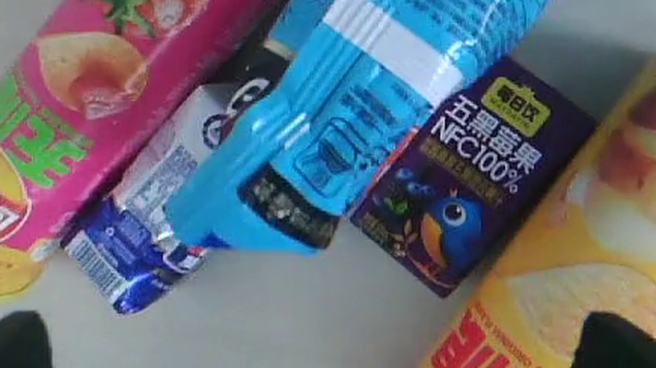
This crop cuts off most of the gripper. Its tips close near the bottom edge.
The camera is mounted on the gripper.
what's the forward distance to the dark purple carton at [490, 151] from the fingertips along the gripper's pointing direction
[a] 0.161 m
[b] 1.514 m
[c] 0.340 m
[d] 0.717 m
[a]
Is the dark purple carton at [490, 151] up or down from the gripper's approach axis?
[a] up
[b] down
[b]
